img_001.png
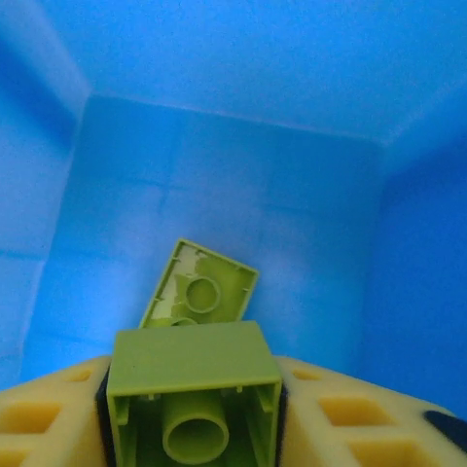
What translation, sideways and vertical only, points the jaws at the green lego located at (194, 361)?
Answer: right: 0.0 centimeters; up: 1.6 centimeters
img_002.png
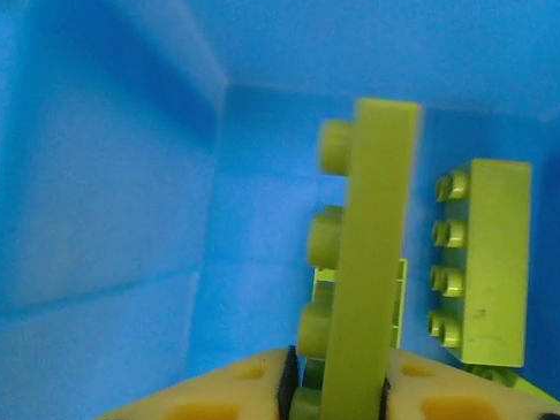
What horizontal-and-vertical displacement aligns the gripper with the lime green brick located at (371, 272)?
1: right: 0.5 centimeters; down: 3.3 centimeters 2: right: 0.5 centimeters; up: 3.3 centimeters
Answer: 2
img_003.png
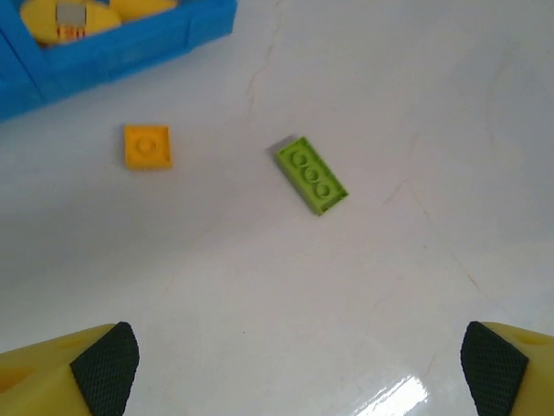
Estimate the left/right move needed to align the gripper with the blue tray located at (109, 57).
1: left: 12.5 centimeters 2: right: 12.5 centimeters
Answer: 1
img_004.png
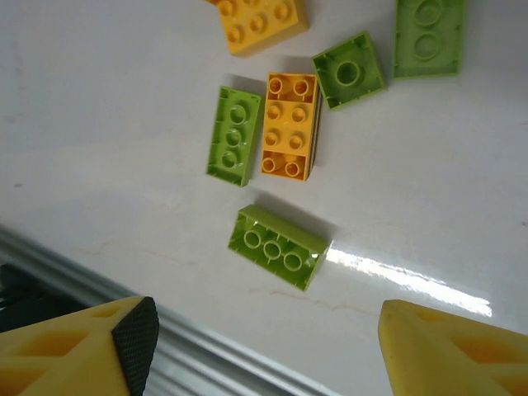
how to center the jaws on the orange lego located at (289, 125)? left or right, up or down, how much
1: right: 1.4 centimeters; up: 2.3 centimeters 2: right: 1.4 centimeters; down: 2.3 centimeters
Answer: 1
